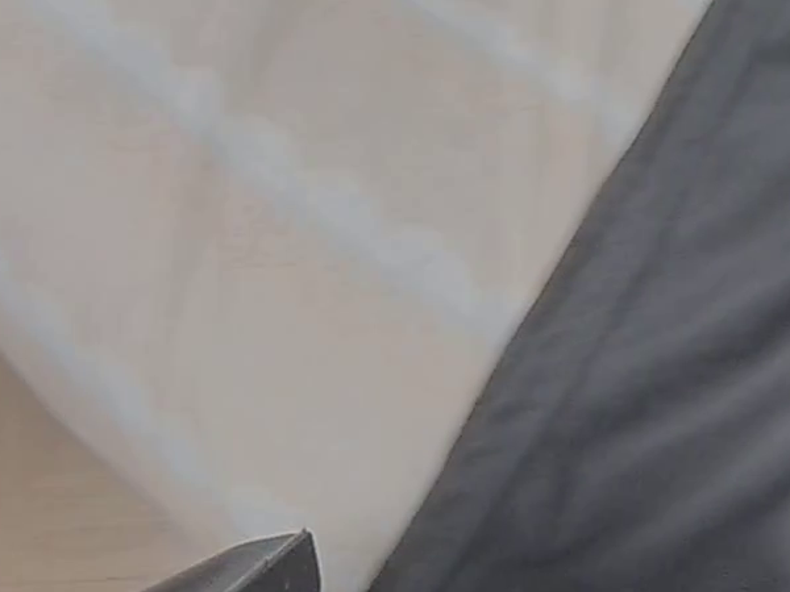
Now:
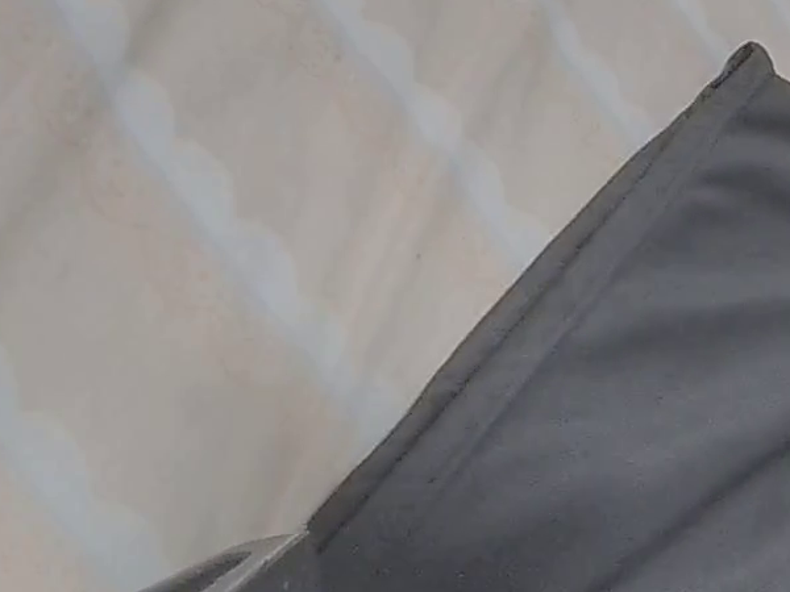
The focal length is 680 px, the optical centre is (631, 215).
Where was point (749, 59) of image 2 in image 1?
out of view
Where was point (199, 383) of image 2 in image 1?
[464, 115]
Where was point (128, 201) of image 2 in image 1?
[363, 5]
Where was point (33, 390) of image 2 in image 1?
[317, 148]
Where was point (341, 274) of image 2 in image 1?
[557, 22]
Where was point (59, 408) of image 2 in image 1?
[344, 156]
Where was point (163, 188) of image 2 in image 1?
out of view
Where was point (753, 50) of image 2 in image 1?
out of view
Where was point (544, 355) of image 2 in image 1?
[748, 56]
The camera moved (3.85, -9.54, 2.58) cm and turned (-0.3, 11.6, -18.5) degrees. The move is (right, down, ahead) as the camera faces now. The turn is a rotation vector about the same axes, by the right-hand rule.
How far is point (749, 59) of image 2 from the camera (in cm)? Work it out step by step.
In image 1: out of view, so can't triangulate
Depth by eye ≈ 33.2 cm
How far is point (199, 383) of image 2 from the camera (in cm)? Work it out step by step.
In image 1: (464, 115)
Lens distortion: too large to triangulate
Depth by eye ≈ 15.9 cm
